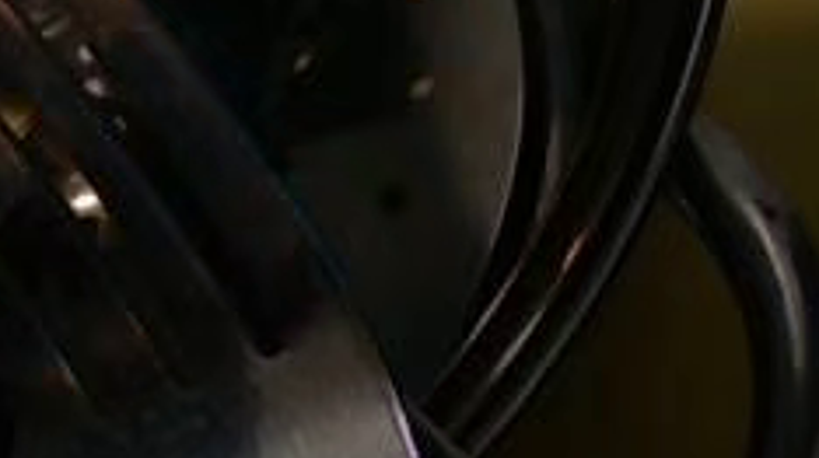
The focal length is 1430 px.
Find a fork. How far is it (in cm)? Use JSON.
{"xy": [215, 400], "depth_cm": 8.5}
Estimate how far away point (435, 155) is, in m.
0.155
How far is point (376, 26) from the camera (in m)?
0.166
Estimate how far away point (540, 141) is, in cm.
14.9
